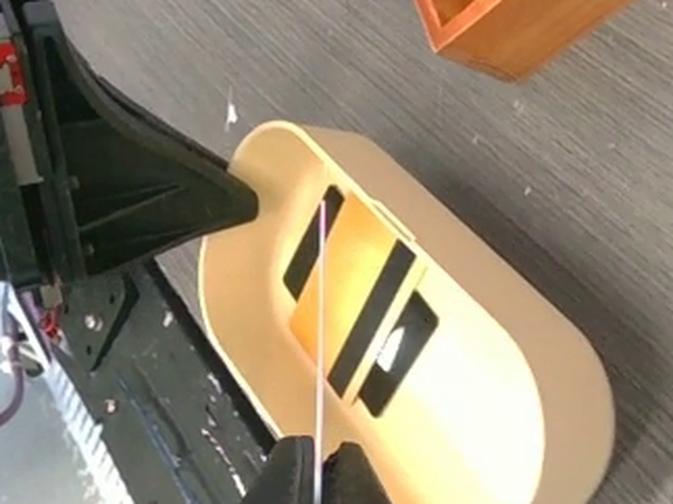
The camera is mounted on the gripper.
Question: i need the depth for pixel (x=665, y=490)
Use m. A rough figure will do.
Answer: 0.29

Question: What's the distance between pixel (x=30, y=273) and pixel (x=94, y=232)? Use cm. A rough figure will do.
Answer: 3

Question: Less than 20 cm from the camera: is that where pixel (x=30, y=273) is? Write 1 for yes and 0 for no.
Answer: 0

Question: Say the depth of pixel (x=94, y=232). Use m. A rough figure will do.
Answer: 0.34

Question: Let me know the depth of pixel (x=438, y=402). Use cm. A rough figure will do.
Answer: 33

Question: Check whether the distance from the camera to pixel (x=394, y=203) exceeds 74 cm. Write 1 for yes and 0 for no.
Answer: 0

